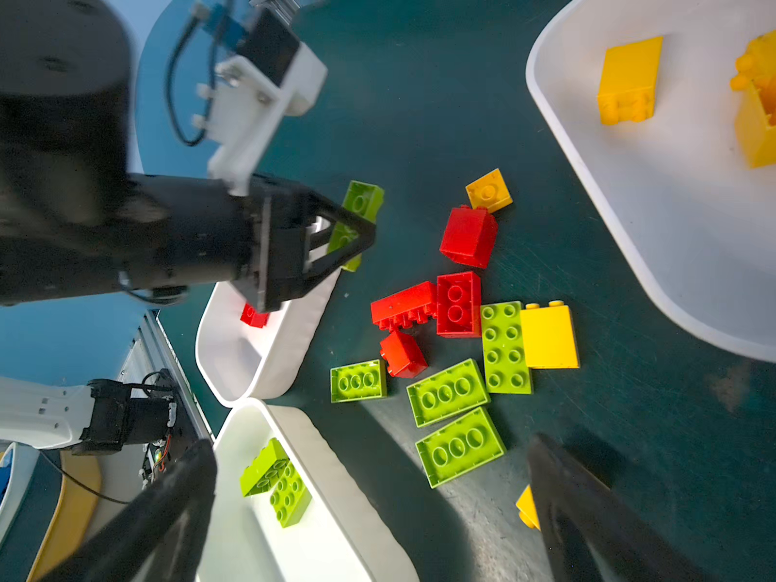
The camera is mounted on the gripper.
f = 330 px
Vertical direction in the photo, the lime oblong brick at x=357, y=380 to the yellow lego at x=631, y=61: up.
Answer: to be horizontally centred in the photo, the yellow lego at x=631, y=61 moves left.
From the camera's view, relative to the yellow lego at x=631, y=61, the lime green lego at x=444, y=395 is on the left.
Which way the yellow lego at x=631, y=61 moves to reach the lime oblong brick at x=357, y=380, left or right in the image: left.
Vertical direction of the yellow lego at x=631, y=61 from the lime green lego at x=444, y=395 in the frame: up
